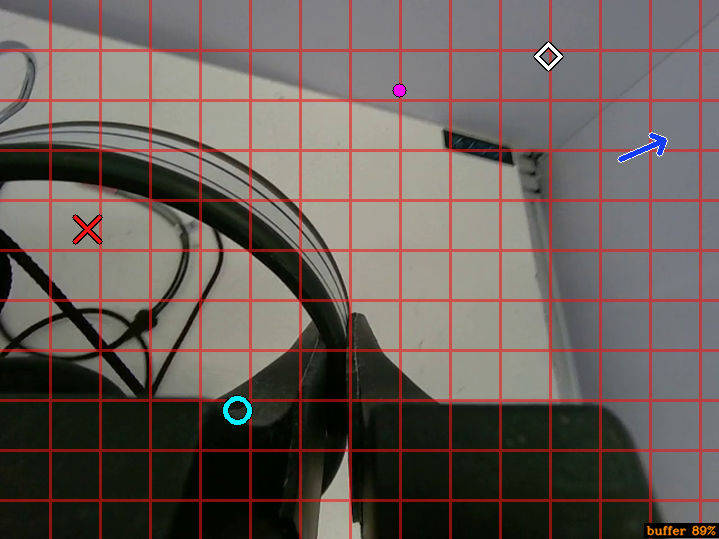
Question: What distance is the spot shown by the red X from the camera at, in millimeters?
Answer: ~369 millimetres.

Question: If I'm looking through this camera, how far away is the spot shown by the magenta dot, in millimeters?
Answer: ~520 millimetres.

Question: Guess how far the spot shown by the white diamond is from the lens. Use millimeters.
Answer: ~478 millimetres.

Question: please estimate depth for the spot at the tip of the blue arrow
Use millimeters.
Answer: ~474 millimetres.

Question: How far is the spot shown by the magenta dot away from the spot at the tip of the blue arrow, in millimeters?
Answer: ~298 millimetres.

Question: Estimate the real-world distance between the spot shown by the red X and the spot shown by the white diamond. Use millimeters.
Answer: ~494 millimetres.

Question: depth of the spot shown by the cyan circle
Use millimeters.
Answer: ~69 millimetres.

